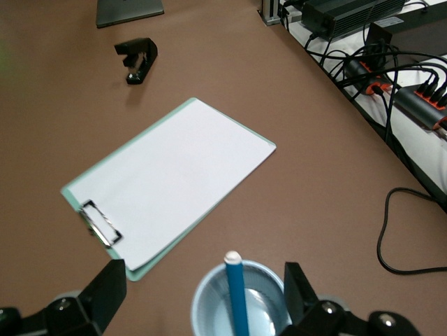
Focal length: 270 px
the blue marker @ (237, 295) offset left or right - Right: 2.2 centimeters.
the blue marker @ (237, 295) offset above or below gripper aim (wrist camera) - Down: 6.2 centimeters.
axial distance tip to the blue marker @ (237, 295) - 7.1 centimeters.
